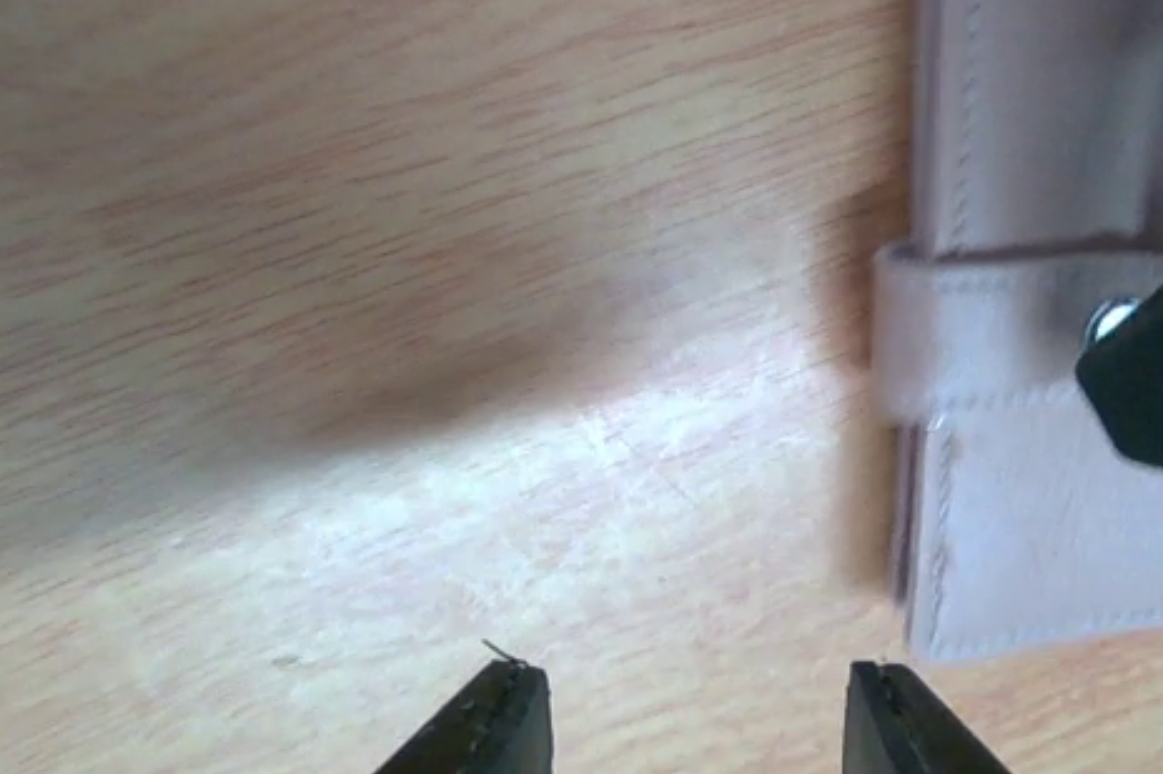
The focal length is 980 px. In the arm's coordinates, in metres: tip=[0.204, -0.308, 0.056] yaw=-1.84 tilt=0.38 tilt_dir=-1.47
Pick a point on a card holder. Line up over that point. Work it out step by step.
Card holder: pixel (1126, 58)
Where the gripper would land: (585, 515)
Error right in the image ≈ 0.070 m
Error up in the image ≈ 0.062 m
Image right, in the arm's axes = (cos(yaw), sin(yaw)) = (cos(-1.84), sin(-1.84)) = (-0.266, -0.964)
Image up, in the arm's axes = (-sin(yaw), cos(yaw)) = (0.964, -0.266)
Move = error right · image right + error up · image up = 0.070 · (-0.266, -0.964) + 0.062 · (0.964, -0.266) = (0.041, -0.084) m
New position = tip + move = (0.204, -0.308) + (0.041, -0.084) = (0.245, -0.392) m
Length of the move = √(0.041² + (-0.084)²) = 0.093 m
Already lined up (within 0.02 m)? 0.093 ≥ 0.02, so no
